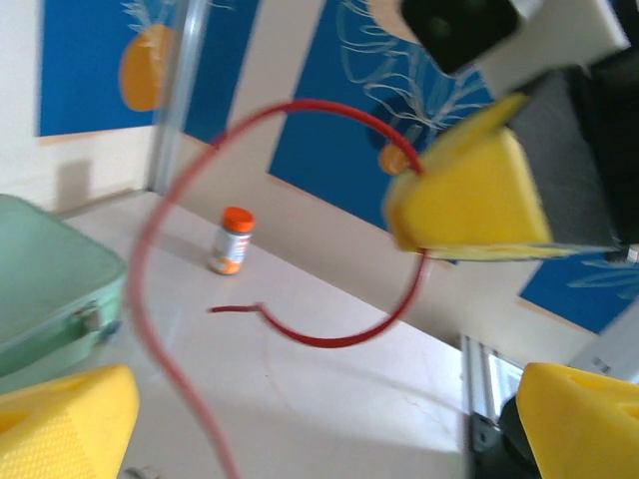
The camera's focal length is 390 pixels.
sideways alignment to the mint-green case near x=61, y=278 (inches)	left by 10.9
end effector to the mint-green case axial (inches)	11.0
